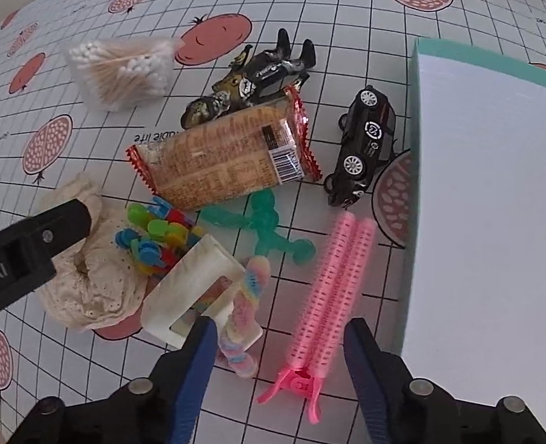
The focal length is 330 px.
> Can you see whether the spot at (447,432) or the pink hair clip at (331,297) is farther from the camera? Format: JSON
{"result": "pink hair clip at (331,297)"}
> Can you see whether the teal tray at (418,204) or the spot at (147,387) is farther from the camera? Format: JSON
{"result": "teal tray at (418,204)"}
> Can you see whether the spot at (418,369) or the spot at (388,184) is farther from the camera? Format: JSON
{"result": "spot at (388,184)"}
> Can you see whether the spot at (315,91) or the spot at (318,252) is farther from the camera? Format: JSON
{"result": "spot at (315,91)"}
> does the spot at (91,178) sit further than 300 mm away from the lens
Format: JSON
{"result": false}
> Give an estimate of the distance between the pink hair clip at (331,297) and the teal tray at (418,204). I need it in mm. Format: JSON
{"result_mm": 77}
> How far is the spot at (418,369) away from the spot at (147,387), in mm? Format: JSON
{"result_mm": 145}
